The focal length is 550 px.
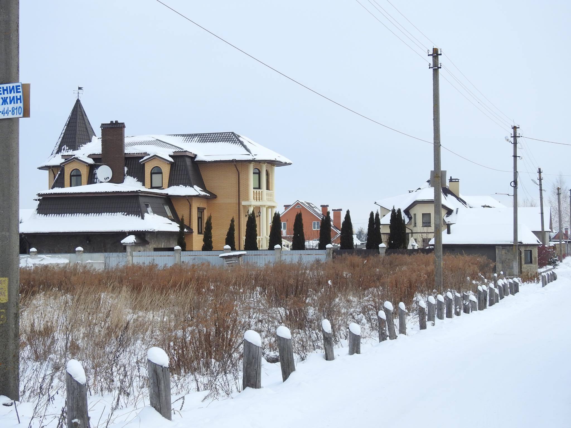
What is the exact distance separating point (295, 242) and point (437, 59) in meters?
16.9

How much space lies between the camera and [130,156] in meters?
36.0

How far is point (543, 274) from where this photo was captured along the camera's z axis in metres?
25.9

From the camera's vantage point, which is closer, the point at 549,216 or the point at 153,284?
the point at 153,284

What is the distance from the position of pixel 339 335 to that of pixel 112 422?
5.39 metres

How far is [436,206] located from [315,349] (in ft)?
29.1

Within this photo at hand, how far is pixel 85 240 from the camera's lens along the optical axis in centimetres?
3169

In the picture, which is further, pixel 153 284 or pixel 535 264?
pixel 535 264

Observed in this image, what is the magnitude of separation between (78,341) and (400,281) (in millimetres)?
8273

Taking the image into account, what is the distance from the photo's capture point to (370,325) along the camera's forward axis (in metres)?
11.1

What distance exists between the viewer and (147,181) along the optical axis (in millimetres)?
35344

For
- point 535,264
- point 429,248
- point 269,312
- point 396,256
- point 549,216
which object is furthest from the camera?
point 549,216

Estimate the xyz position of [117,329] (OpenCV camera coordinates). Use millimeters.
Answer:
(-2453, 1691, 8109)

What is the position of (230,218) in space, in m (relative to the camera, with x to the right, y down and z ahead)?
(-3.68, 0.29, 37.25)

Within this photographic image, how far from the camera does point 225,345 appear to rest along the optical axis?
7.76m

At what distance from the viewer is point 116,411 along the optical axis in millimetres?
5941

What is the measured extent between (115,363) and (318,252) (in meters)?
21.2

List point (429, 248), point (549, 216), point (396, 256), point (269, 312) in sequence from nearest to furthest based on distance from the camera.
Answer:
point (269, 312) < point (396, 256) < point (429, 248) < point (549, 216)

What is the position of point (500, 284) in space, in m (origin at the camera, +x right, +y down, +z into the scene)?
(7.20, 2.36, 18.55)

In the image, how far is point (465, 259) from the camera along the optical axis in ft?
76.7

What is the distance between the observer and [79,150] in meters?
38.8

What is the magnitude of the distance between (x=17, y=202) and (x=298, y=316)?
5805mm

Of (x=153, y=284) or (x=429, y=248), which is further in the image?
(x=429, y=248)
